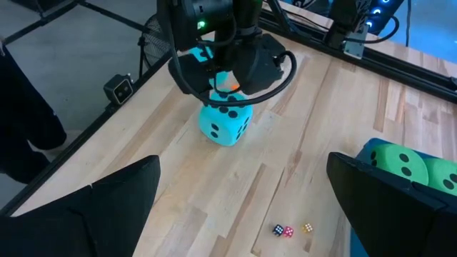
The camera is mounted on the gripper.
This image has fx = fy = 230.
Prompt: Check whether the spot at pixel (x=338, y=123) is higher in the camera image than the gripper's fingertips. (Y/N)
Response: Y

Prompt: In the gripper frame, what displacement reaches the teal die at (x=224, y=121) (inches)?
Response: left by 0.6 inches / down by 3.1 inches / forward by 11.3 inches

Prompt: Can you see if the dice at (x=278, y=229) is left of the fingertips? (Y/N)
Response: N

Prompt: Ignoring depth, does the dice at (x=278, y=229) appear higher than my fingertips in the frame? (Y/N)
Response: N

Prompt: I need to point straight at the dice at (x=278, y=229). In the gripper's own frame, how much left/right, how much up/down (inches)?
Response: right by 2.9 inches / down by 9.4 inches

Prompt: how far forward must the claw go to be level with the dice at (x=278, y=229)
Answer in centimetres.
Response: 20.4 centimetres

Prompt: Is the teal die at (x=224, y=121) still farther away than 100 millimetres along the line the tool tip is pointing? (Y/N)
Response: Y

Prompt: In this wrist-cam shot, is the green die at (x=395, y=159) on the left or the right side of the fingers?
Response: right

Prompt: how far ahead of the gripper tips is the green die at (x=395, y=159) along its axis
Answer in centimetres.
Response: 25.7 centimetres

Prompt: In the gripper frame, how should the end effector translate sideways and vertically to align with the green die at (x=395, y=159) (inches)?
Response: right by 11.0 inches / down by 5.4 inches

